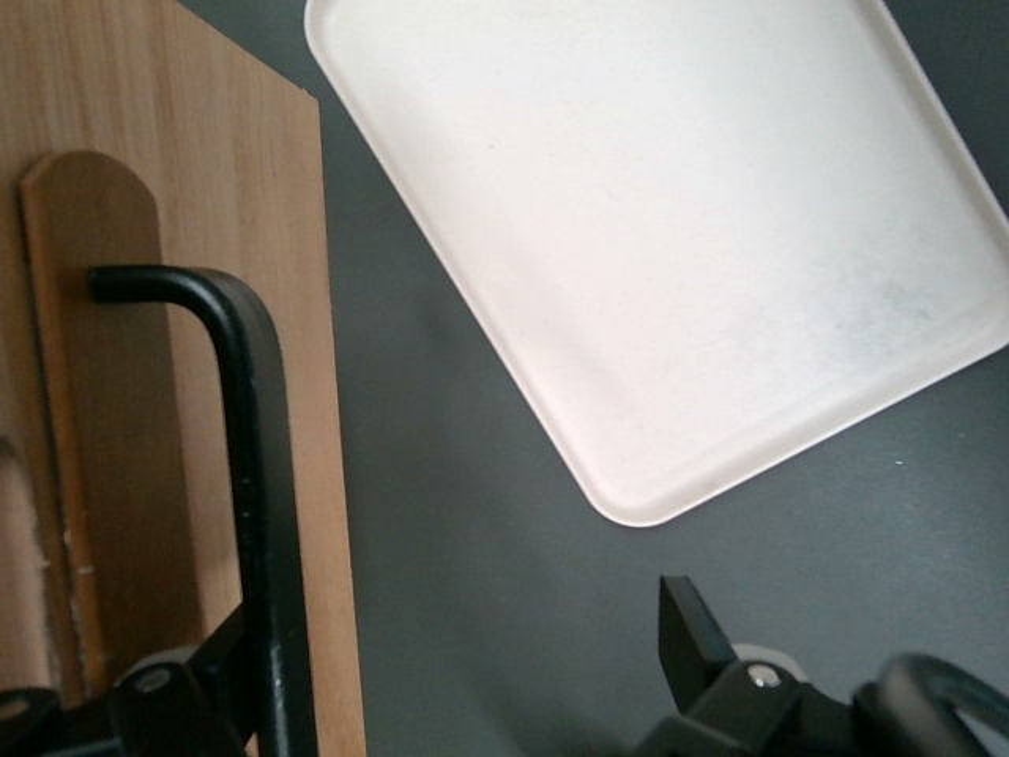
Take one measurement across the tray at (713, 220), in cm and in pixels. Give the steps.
Actual span ≈ 27.6 cm
Edge pixels: (457, 286), (900, 34)
Span in the image = √((900 - 457)² + (286 - 34)²) = 510 px
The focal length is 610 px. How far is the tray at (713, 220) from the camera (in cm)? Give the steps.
Distance from the camera = focal length × actual span / span in the image = 610 × 27.6 / 510 = 33.0 cm
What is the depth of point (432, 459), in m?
0.400
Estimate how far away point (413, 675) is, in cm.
42.9
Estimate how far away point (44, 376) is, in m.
0.113
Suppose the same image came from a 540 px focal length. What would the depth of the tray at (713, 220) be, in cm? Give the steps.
Distance from the camera = focal length × actual span / span in the image = 540 × 27.6 / 510 = 29.2 cm
